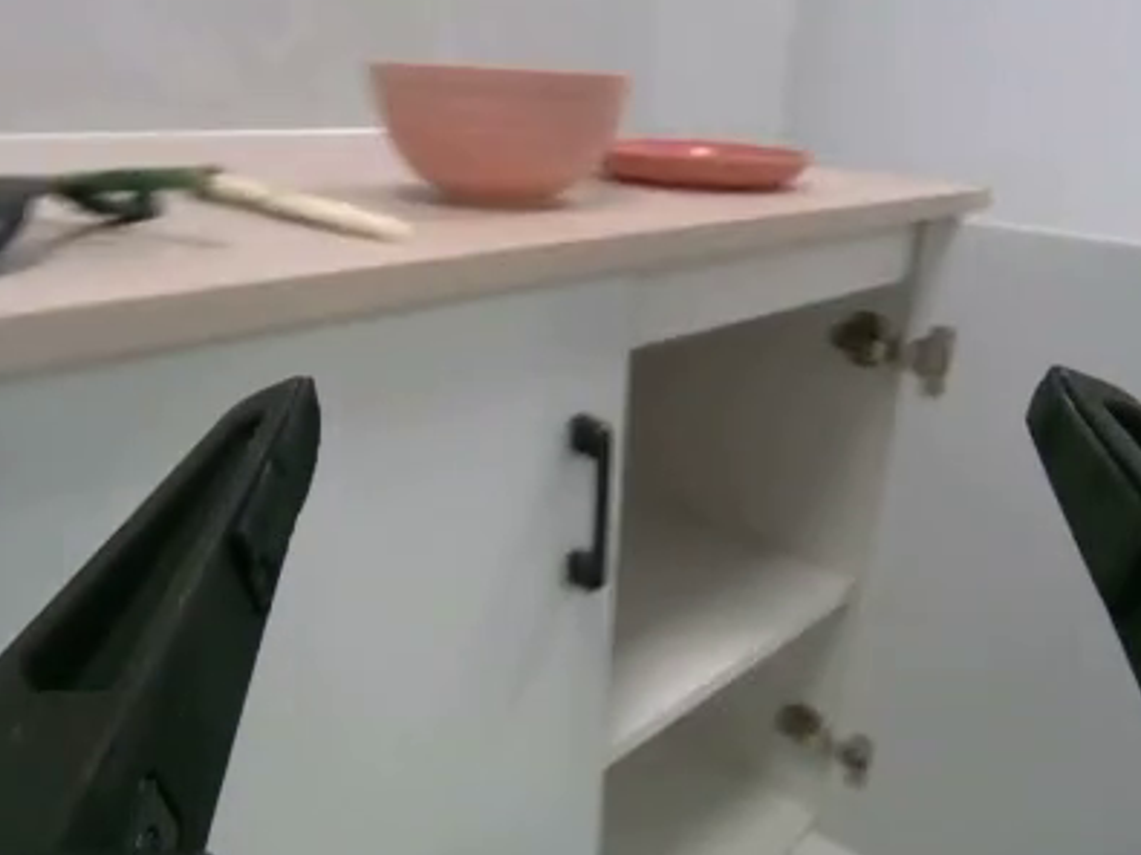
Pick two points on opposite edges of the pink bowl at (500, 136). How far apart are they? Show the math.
Real size ≈ 12.0 cm
Endpoints: (388, 131), (607, 141)
Size in pixels = √((607 - 388)² + (141 - 131)²) = 219 px
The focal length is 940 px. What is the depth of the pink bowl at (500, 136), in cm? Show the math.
Depth = focal length × real size / size in pixels = 940 × 12.0 / 219 = 51.5 cm
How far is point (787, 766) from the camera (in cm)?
100.4
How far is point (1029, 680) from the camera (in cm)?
83.3
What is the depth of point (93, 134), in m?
0.832
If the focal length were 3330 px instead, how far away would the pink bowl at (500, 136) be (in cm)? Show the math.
Depth = focal length × real size / size in pixels = 3330 × 12.0 / 219 = 182.5 cm
